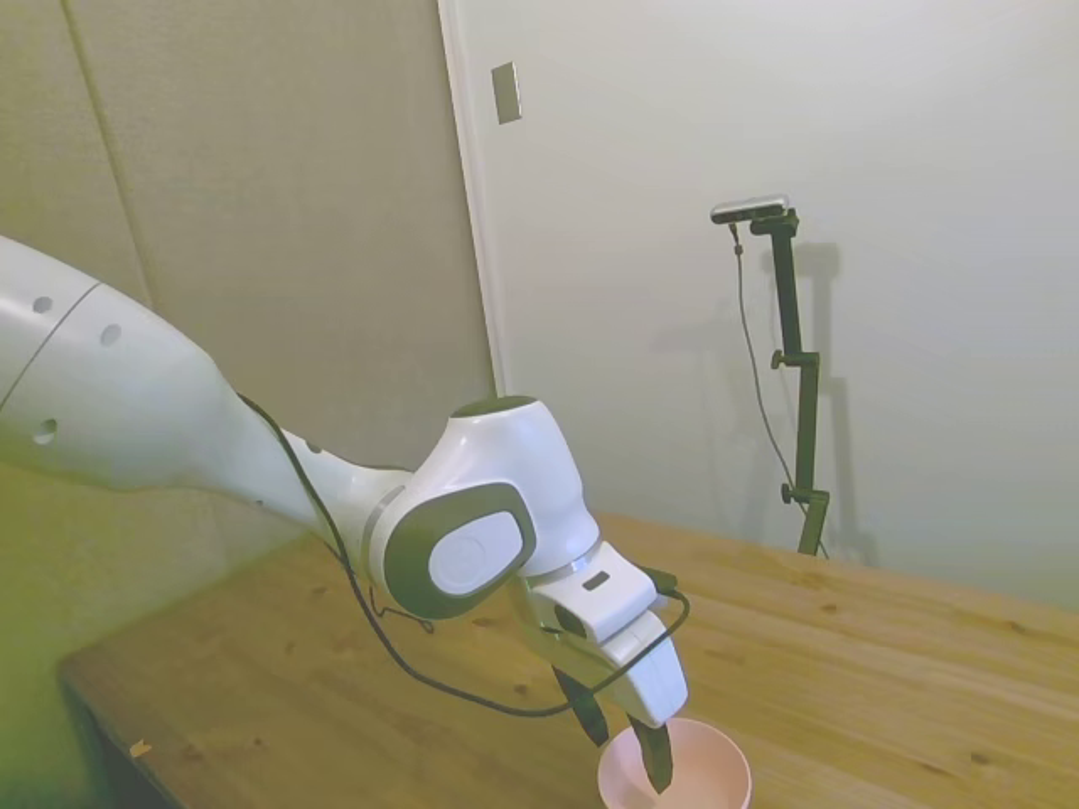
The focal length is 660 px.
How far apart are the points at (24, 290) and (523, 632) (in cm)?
46.6
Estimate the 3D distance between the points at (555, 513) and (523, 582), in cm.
6.1
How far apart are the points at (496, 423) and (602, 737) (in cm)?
33.9
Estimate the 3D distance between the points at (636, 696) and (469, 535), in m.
0.174
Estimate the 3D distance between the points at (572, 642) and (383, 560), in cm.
19.1
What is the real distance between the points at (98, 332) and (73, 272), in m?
0.047
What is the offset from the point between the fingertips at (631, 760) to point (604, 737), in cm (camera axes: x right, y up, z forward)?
-2.0, 0.4, 3.4
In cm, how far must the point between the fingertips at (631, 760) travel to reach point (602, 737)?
4.0
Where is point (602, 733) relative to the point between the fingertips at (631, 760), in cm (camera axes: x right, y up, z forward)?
-2.2, 0.7, 3.3
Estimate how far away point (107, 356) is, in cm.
33.9
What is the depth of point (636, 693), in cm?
46.8
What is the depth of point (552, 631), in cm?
52.8
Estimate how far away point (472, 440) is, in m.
0.475
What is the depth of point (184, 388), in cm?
36.9
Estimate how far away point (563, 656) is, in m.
0.562
